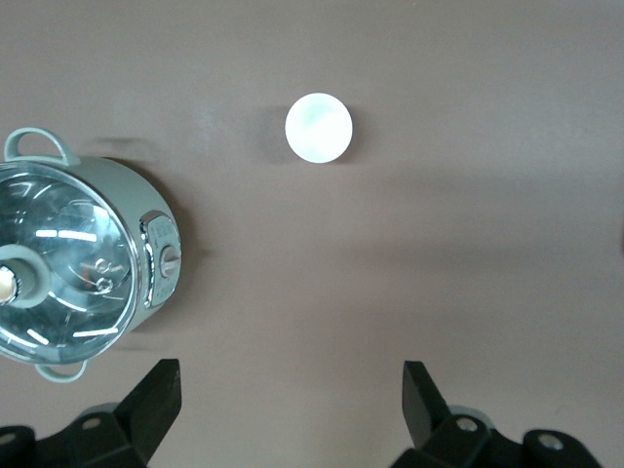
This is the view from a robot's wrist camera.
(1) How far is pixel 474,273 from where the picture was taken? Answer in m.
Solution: 0.544 m
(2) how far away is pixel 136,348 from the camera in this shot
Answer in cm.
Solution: 59.6 cm
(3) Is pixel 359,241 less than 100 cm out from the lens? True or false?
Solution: true
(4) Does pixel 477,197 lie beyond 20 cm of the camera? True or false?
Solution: true
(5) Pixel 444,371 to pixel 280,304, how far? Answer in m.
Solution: 0.272 m
